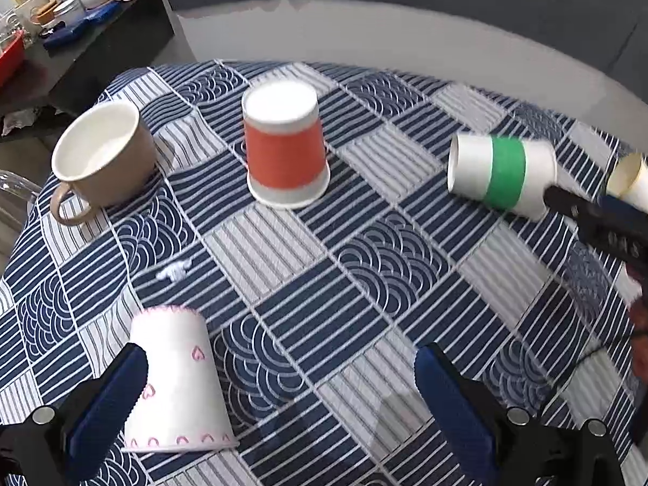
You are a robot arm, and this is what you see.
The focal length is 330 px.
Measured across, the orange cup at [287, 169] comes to 5.8 centimetres.
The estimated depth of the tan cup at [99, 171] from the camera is 24.0 centimetres.
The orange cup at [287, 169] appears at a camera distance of 24.3 centimetres.
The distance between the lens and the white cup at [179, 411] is 16.1 centimetres.
